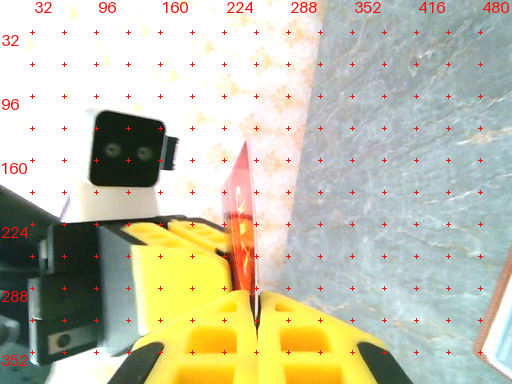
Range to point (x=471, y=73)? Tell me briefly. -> 291 mm from the camera.
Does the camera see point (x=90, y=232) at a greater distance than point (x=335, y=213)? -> No
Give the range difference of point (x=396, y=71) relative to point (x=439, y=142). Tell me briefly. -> Depth difference is 74 mm.
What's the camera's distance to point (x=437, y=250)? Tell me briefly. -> I'd say 305 mm.
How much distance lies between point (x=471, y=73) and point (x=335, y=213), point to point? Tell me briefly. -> Estimated: 260 mm.
